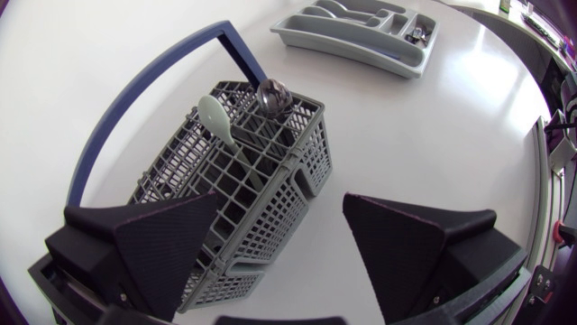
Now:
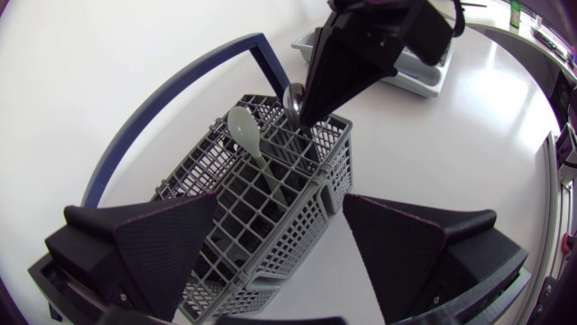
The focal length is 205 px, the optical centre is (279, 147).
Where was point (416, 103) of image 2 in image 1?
[397, 84]
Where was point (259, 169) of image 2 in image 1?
[232, 156]
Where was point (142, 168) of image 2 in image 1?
[127, 161]
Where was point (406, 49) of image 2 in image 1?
[387, 29]
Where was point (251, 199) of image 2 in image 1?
[225, 186]
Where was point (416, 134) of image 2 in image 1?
[396, 115]
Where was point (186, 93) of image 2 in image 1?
[166, 82]
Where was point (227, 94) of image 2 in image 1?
[206, 81]
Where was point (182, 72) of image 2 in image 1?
[149, 65]
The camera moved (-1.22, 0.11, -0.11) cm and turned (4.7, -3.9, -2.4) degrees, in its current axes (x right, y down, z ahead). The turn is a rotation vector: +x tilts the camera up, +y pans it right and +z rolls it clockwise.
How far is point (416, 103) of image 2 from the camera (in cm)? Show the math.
Match in image 1: (397, 84)
Lens distortion: too large to triangulate
Estimated depth ≈ 30.3 cm
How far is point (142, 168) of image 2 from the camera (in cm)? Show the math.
Match in image 1: (127, 161)
Lens distortion: too large to triangulate
Estimated depth ≈ 46.5 cm
